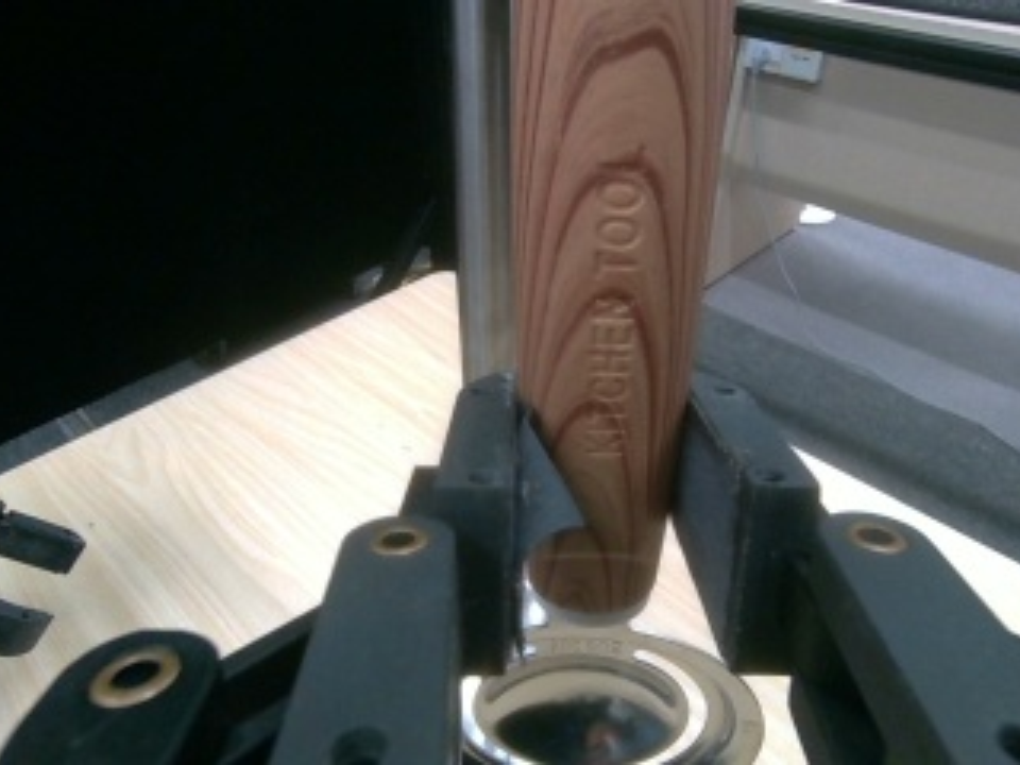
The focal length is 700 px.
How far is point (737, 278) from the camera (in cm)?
214.1
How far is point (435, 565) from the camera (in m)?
0.07
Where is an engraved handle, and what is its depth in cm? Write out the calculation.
Location: (623, 269)
Edge pixels: (517, 310), (696, 310)
Span in the image = 696 - 517 = 179 px
Actual span ≈ 2.3 cm
Distance from the camera = focal length · actual span / span in the image = 700 · 2.3 / 179 = 9.0 cm
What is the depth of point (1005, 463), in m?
1.53
